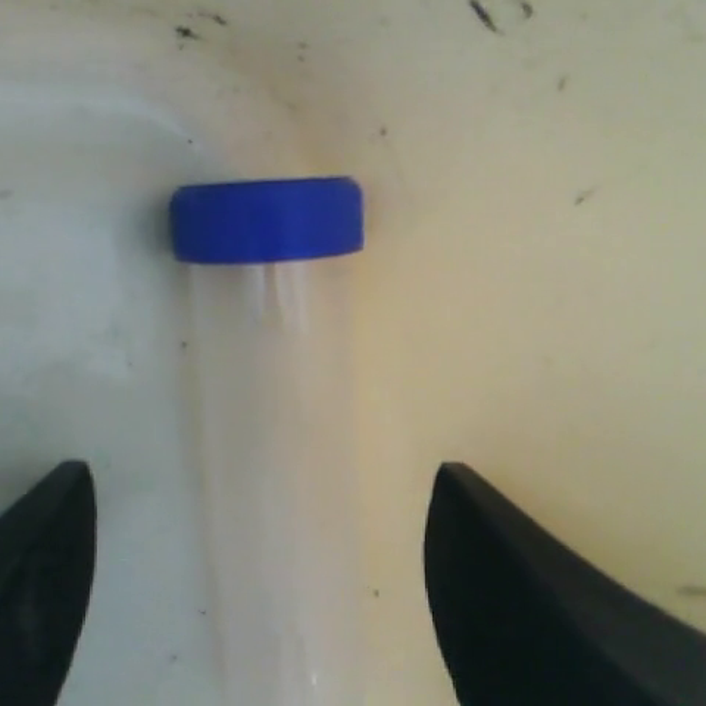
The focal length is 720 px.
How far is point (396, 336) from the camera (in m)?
0.149
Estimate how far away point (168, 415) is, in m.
0.137
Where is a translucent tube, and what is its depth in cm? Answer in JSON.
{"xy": [252, 430], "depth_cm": 14.1}
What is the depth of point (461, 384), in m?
0.151
